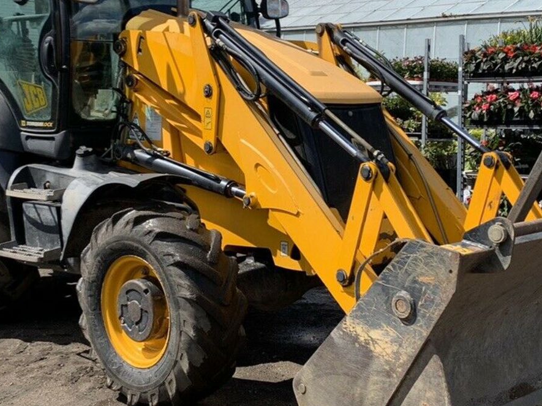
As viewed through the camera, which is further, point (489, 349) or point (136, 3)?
point (136, 3)

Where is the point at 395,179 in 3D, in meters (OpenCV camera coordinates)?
(0.58, -0.11, 4.06)

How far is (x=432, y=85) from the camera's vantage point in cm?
1187

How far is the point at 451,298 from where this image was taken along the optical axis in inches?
123

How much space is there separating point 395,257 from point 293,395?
73.0 inches

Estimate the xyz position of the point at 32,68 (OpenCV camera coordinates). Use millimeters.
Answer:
(-1493, -846, 5469)

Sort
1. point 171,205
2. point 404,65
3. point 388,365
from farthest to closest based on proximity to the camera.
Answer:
1. point 404,65
2. point 171,205
3. point 388,365

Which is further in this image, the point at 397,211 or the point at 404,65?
the point at 404,65

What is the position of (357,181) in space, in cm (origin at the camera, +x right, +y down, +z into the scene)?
(39, -10, 388)

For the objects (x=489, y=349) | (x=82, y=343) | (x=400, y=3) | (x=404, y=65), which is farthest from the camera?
(x=400, y=3)

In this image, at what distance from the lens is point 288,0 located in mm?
25838

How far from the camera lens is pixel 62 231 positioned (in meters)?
4.99

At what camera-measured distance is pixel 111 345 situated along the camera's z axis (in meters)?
4.65

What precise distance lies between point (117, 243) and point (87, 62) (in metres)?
1.34

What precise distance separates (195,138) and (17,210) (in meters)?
1.42

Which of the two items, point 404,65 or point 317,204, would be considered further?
point 404,65

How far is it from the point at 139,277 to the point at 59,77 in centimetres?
141

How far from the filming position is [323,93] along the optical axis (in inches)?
173

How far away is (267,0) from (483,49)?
4.29 meters

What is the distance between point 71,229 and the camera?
484 centimetres

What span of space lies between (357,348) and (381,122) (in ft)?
5.83

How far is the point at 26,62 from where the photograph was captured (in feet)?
18.1

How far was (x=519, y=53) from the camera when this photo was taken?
915 cm
